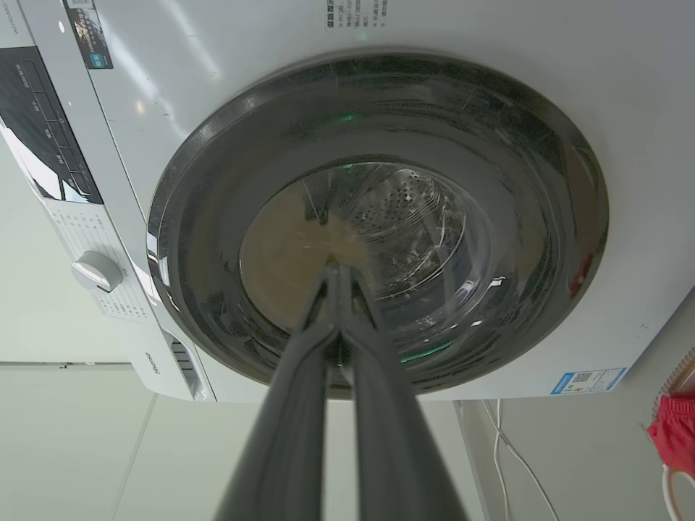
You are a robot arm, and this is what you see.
> what depth is pixel (x=551, y=90) at
Report lengths in cm. Digits only.
33.0
> Which one is more in the foreground, pixel (x=115, y=153) or pixel (x=671, y=290)?
pixel (x=115, y=153)
> Distance of pixel (x=489, y=370) from the lens, in cm? Digits only.
53.0
> how much behind pixel (x=404, y=55) is pixel (x=562, y=457)
Report lengths in cm. Digits only.
57.3
> I want to know how far pixel (x=216, y=184) is from the camera. Report lengths in cm. Digits only.
33.4
> Based on this photo, what's the distance between pixel (x=489, y=370) and pixel (x=671, y=290), in cm? Digits only.
27.6
> Let me check the distance from pixel (x=551, y=90) to pixel (x=404, y=55). Report lengths in cm. Digits only.
14.8
